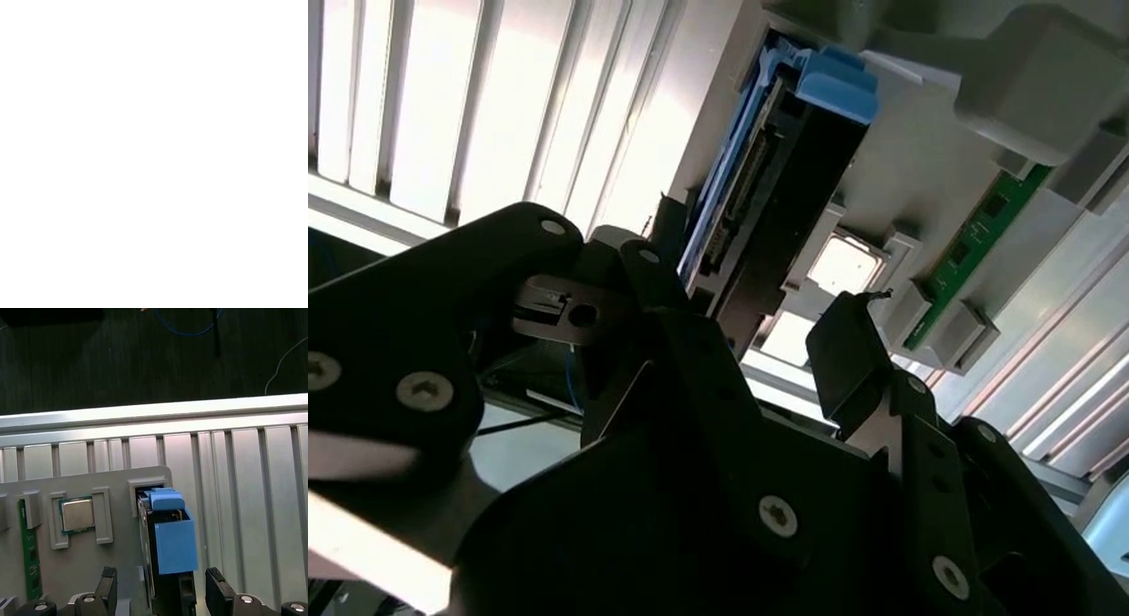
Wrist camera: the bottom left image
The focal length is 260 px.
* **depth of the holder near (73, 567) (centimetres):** 27.0
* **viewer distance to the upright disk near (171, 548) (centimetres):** 13.1
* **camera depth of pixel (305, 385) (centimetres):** 118.3
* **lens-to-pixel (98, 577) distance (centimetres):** 27.2
